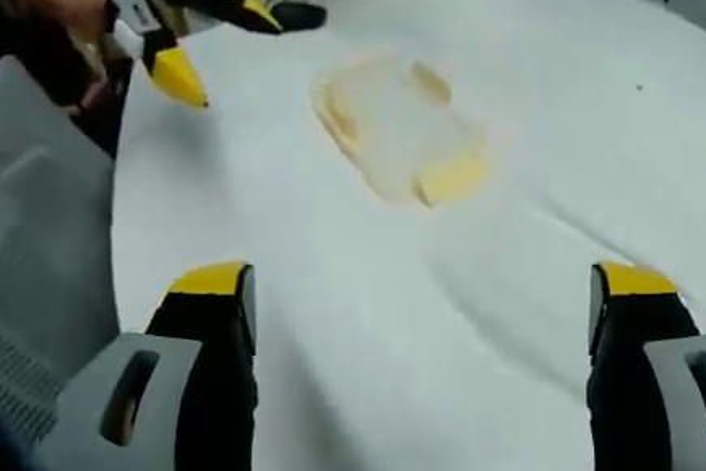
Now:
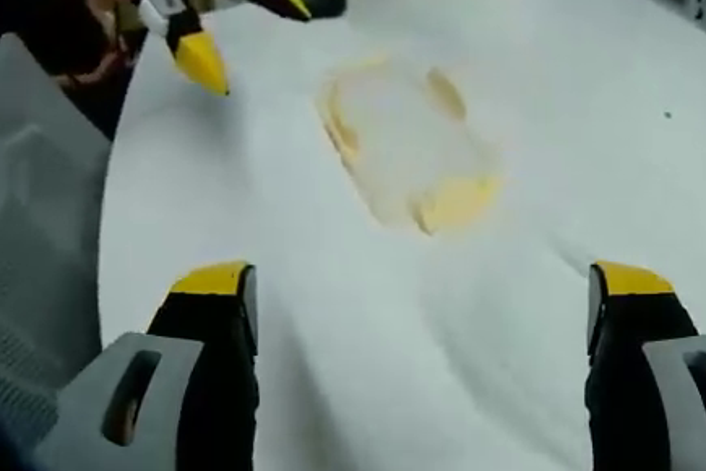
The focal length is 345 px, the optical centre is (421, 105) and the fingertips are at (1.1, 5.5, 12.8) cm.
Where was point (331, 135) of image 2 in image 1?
[329, 128]
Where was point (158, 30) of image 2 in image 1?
[134, 50]
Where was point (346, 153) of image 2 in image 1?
[345, 142]
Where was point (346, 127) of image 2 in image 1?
[344, 118]
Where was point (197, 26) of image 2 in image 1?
[172, 43]
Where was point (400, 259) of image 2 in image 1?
[406, 231]
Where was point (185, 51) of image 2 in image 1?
[161, 66]
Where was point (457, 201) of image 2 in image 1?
[453, 176]
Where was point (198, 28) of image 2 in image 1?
[174, 44]
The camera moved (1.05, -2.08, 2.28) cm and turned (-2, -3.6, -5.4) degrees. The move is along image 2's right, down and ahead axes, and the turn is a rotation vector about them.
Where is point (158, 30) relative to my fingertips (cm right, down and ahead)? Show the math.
In image 1: (134, 50)
Lens distortion: too large to triangulate
Depth ≈ 18.9 cm
Right of the camera ≈ -18.9 cm
Down from the camera ≈ -5.4 cm
Offset = (right, down, depth) − fingertips = (-18.9, -5.4, 18.9) − (1.1, 5.5, 12.8) = (-20.0, -10.9, 6.1) cm
Between the fingers? no
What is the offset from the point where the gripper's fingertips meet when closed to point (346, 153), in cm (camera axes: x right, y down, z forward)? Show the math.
In image 1: (345, 142)
Lens distortion: small
Corrected for the turn = (345, 142) rotated by (2, 3.6, 5.4) degrees = (365, 123)
Parallax in y = 123 − 153 = -30 px
Pixels from centre = 123 − 105 = 18 px
Depth = (focal length × move down − pixels from centre × move ahead) ÷ parallax = (345 × (-2.08) − 18 × 2.28) ÷ (-30) = (-717.6 − 41.04) ÷ (-30) = -758.64 ÷ (-30) = 25.3 cm
Right of the camera ≈ -5.7 cm
Down from the camera ≈ 3.6 cm
Offset = (right, down, depth) − fingertips = (-5.7, 3.6, 25.3) − (1.1, 5.5, 12.8) = (-6.8, -1.9, 12.5) cm
Between the fingers? no
